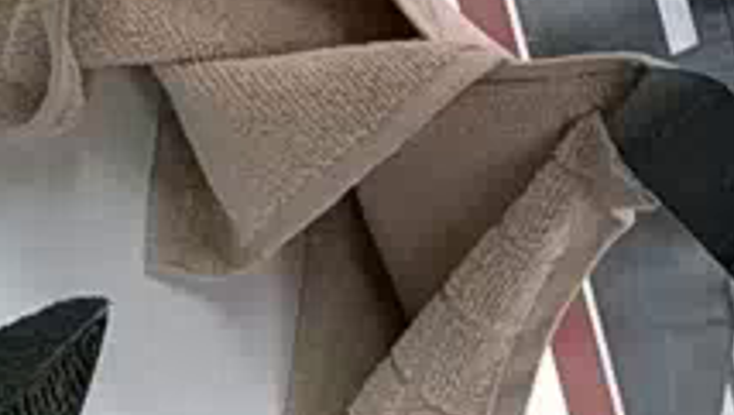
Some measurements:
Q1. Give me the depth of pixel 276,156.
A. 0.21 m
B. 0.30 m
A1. A.

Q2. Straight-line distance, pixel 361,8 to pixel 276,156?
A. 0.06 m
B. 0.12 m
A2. A.

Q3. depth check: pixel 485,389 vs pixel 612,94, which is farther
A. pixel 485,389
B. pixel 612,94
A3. A.

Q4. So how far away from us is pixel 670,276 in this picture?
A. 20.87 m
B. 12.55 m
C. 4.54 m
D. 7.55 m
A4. C.

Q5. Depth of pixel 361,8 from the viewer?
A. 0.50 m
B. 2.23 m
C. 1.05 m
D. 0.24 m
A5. D.

